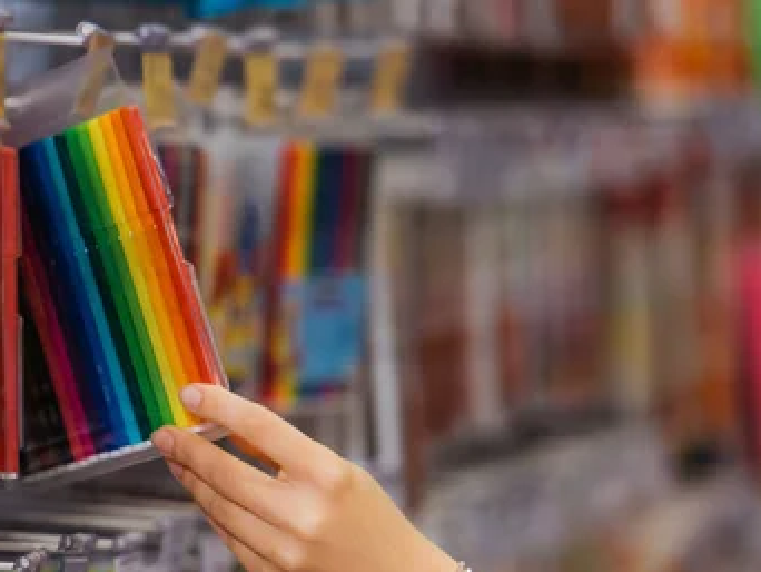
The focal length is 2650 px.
Okay, and how long is the hanging package of pens @ x=101, y=279? No need to be exact. Answer: 0.2 m
